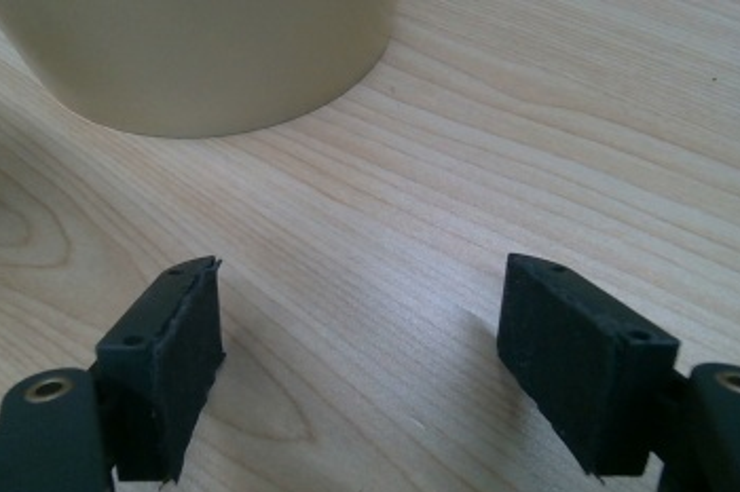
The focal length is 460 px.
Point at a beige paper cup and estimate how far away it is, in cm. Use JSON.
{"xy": [168, 68], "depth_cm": 11.6}
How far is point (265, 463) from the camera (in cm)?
9.3
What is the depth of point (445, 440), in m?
0.095
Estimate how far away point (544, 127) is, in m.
0.141
